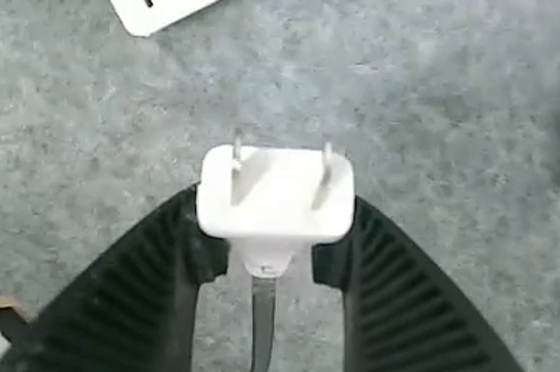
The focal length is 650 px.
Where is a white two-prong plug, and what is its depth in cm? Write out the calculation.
Pixel: (277, 202)
Edges: (196, 208), (352, 213)
Size in the image = √((352 - 196)² + (213 - 208)²) = 156 px
Actual size ≈ 2.6 cm
Distance from the camera = focal length · actual size / size in the image = 650 · 2.6 / 156 = 10.8 cm
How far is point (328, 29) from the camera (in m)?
0.199
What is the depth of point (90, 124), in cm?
19.9
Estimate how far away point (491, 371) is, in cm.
8.3
